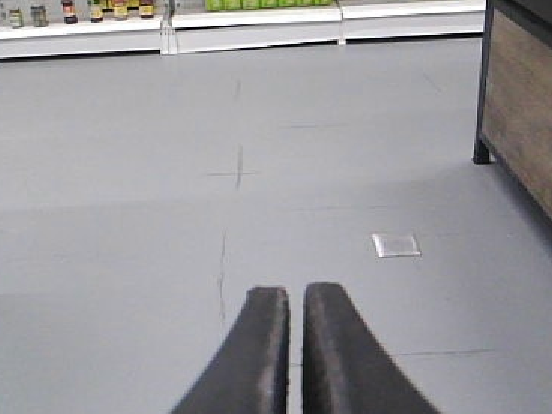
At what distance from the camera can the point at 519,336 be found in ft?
5.401

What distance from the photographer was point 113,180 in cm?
250.4

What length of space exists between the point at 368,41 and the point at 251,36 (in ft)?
2.063

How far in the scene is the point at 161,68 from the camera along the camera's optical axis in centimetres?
367.4

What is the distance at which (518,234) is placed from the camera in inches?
80.24

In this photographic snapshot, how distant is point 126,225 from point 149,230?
0.081 m

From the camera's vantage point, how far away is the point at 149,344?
67.00 inches

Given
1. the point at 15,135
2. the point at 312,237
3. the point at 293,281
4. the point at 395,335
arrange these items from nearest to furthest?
the point at 395,335 → the point at 293,281 → the point at 312,237 → the point at 15,135

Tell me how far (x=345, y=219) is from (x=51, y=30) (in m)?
2.384

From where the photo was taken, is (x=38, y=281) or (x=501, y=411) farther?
(x=38, y=281)

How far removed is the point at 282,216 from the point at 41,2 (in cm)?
256.3

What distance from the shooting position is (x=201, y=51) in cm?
389.2

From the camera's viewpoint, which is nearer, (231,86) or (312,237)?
(312,237)

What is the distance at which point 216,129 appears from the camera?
2.883 metres

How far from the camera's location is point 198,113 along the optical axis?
3048 millimetres

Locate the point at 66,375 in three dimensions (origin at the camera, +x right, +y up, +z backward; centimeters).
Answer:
(-44.4, -35.6, -162.2)

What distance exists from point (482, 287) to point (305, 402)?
178.9cm

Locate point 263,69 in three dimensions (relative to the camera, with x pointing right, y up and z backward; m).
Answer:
(-0.064, 0.665, -3.559)

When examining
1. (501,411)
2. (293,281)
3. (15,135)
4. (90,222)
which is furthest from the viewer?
(15,135)

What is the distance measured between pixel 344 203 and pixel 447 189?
33.1 centimetres

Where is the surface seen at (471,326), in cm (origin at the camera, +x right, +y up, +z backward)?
(43.9, -26.7, -169.0)

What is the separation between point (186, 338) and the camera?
1711 mm
